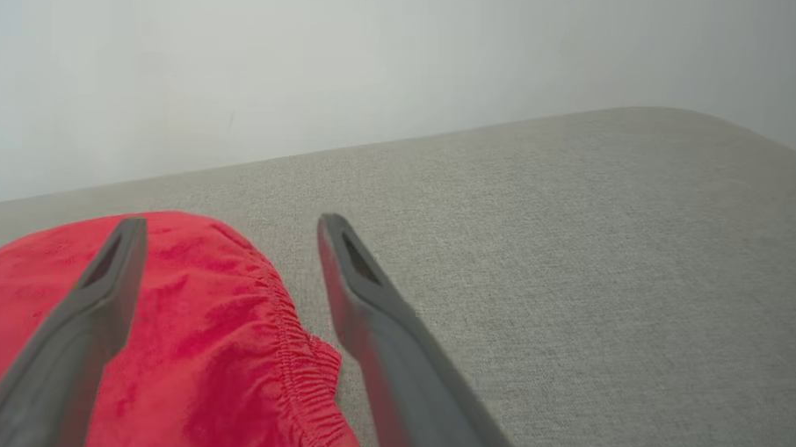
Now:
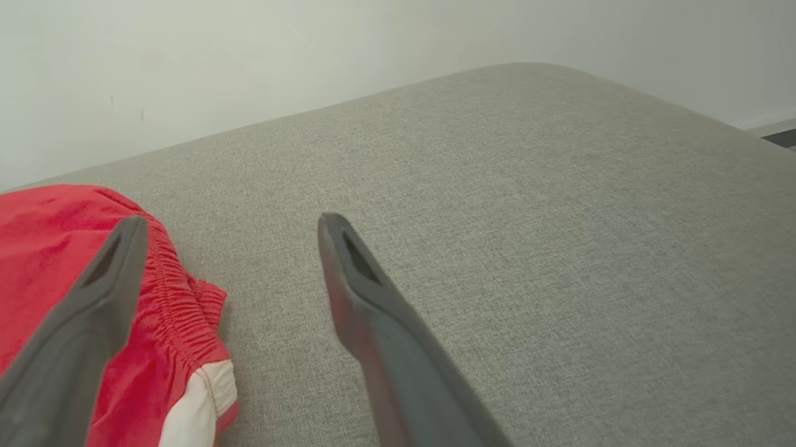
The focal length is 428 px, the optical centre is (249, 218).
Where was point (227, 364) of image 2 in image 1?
out of view
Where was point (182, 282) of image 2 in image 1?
[303, 345]
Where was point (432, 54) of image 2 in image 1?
[552, 84]
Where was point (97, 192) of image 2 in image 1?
[213, 227]
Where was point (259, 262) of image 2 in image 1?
hidden
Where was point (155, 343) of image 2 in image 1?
[277, 416]
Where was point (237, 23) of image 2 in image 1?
[342, 38]
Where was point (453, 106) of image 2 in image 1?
[590, 156]
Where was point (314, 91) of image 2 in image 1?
[414, 114]
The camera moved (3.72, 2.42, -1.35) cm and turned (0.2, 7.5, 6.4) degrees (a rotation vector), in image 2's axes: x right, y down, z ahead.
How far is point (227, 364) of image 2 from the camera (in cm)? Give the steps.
Same point in image 1: out of view, so can't triangulate
Depth by eye ≈ 17.3 cm
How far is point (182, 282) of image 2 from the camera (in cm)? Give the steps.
Same point in image 1: (303, 345)
Lens distortion: small
With the camera's turn undone = (303, 345) rotated by (-0.2, -7.5, -6.4) degrees = (261, 342)
Parallax in x = 261 - 182 = 79 px
Pixels from centre = 261 - 249 = 12 px
Depth = (focal length × move right - pixels from centre × move ahead) / parallax = (428 × 3.72 - 12 × (-1.35)) / 79 = (1592.16 - (-16.2)) / 79 = 1608.36 / 79 = 20.4 cm
